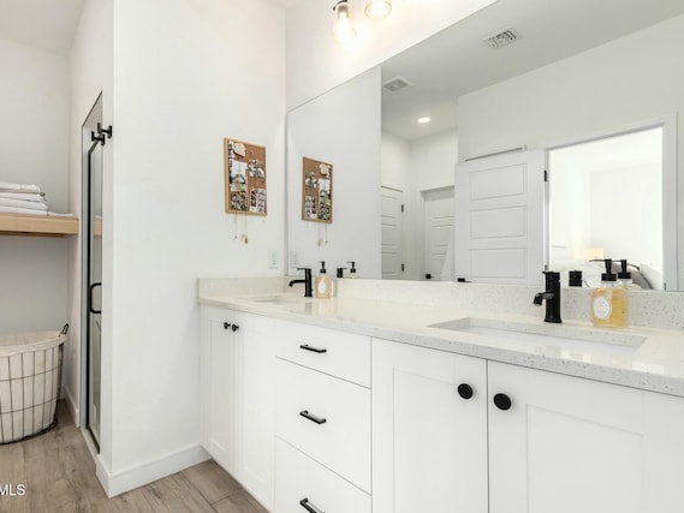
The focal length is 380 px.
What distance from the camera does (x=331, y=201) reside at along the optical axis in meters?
2.24

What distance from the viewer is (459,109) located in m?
1.61

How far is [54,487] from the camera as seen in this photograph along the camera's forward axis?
5.75 feet

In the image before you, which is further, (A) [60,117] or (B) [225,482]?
(A) [60,117]

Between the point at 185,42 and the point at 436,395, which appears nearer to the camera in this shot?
the point at 436,395

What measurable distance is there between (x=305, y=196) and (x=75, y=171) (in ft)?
5.81

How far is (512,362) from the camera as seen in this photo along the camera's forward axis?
84 centimetres

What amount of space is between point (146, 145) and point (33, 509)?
5.55 feet

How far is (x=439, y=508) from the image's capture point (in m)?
0.96

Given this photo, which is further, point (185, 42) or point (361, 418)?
point (185, 42)

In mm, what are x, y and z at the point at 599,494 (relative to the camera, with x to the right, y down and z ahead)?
(476, 442, 731)

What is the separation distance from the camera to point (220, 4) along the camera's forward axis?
6.92ft

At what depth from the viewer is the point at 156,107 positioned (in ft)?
6.06

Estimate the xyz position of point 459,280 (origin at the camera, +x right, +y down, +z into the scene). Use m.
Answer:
(0.49, 0.10, 1.61)

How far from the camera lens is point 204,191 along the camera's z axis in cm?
201

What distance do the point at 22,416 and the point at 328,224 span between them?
2167mm

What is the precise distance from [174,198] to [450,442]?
1.65 m

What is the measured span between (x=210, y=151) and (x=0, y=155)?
1.90m

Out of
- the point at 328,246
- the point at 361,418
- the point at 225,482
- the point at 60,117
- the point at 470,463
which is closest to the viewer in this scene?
the point at 470,463

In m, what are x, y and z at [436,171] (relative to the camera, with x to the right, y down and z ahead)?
(0.41, -0.37, 1.68)

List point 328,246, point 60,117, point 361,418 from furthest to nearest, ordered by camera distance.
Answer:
point 60,117
point 328,246
point 361,418

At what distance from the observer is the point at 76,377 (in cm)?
248

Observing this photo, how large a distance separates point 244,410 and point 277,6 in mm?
2374
